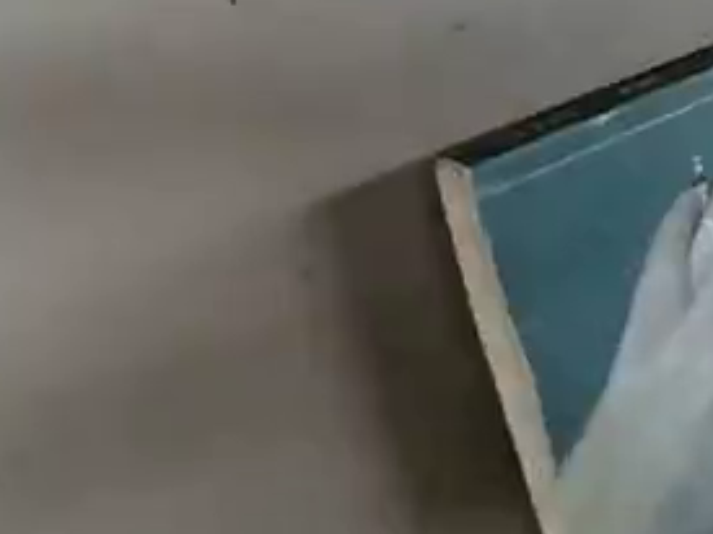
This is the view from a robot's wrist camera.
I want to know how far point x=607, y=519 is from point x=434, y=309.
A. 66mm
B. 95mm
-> A. 66mm
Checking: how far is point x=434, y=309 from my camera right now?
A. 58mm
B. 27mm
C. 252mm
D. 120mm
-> C. 252mm
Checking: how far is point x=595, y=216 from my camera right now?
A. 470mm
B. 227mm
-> B. 227mm
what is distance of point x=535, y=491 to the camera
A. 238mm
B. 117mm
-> A. 238mm
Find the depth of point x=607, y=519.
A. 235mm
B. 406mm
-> A. 235mm
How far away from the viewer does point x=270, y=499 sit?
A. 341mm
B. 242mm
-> B. 242mm
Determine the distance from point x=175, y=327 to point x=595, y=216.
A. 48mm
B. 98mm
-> B. 98mm
